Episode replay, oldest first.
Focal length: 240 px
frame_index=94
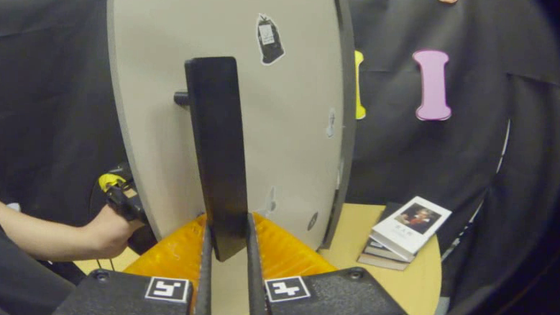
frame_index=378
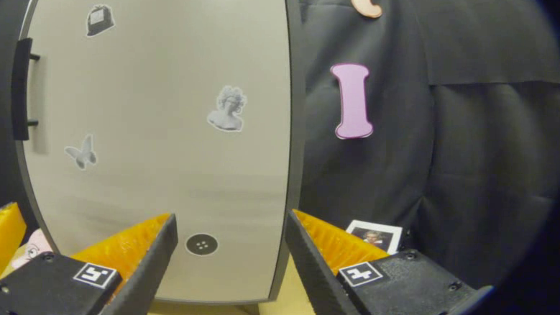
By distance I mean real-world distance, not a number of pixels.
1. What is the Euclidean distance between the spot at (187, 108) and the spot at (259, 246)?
21.1 centimeters.
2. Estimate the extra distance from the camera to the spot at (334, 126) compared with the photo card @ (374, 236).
29.5 centimeters.
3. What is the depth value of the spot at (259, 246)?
28.0 centimeters.
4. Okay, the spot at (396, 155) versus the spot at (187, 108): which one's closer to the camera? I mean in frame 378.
The spot at (187, 108).
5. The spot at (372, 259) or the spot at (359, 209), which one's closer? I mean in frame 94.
The spot at (372, 259).
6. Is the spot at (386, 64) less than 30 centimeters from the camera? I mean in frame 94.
No.
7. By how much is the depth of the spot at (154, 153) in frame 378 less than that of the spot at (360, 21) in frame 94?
51.4 centimeters.
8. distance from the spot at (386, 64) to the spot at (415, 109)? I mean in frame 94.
23.3 centimeters.
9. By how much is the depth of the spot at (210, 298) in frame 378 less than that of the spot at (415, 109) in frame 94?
51.0 centimeters.
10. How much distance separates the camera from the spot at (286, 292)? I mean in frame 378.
47.5 centimeters.
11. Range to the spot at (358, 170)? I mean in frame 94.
100.2 centimeters.
